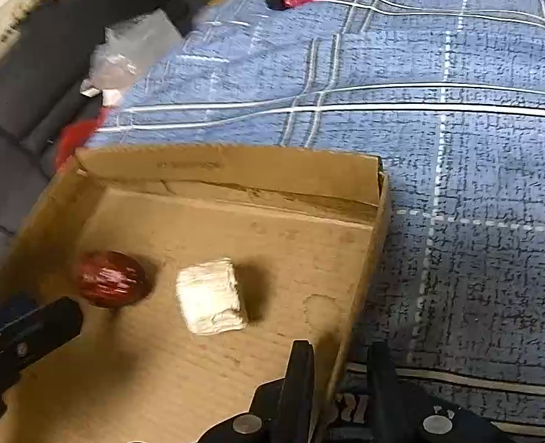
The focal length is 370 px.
- how much further is the point at [107, 99] than the point at [449, 384] from the cam
No need to be exact.
- 57 centimetres
- Which is closer to the camera if you compare the point at [116, 50] and the point at [342, 313]?
- the point at [342, 313]
- Tell me if the point at [360, 384] is nearer to the camera than 5.5 centimetres.
- no
- Which of these two is further from the camera: the point at [202, 351], the point at [374, 24]?
- the point at [374, 24]
- I want to know how far the point at [374, 24] is from the point at [107, 99]. No need to be exact.
- 61 centimetres
